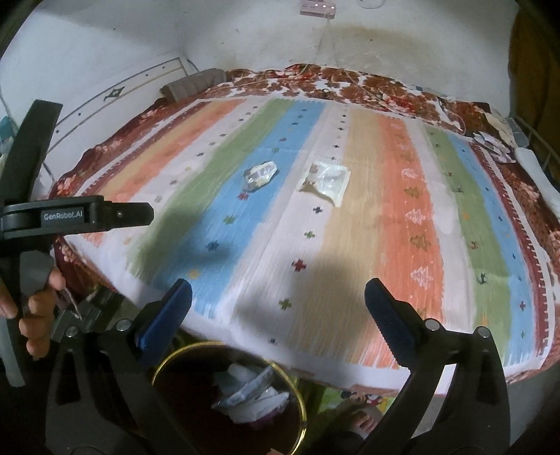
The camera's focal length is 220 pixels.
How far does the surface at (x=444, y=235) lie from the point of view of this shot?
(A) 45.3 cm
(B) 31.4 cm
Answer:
(B) 31.4 cm
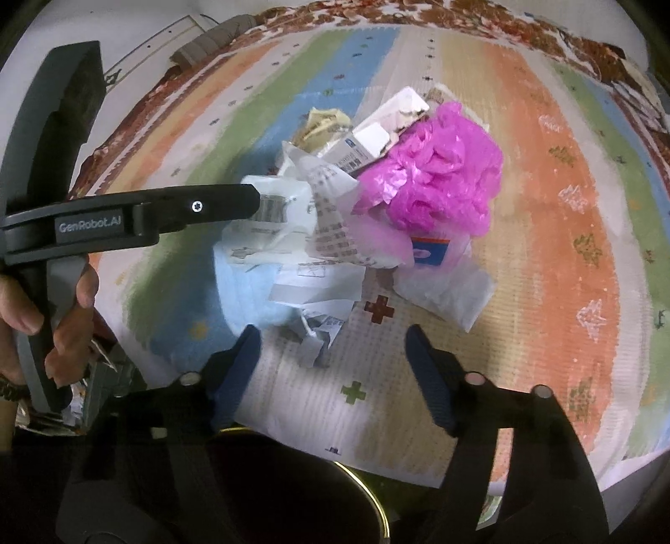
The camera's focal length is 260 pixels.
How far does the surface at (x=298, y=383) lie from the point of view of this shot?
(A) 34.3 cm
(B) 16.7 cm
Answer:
(B) 16.7 cm
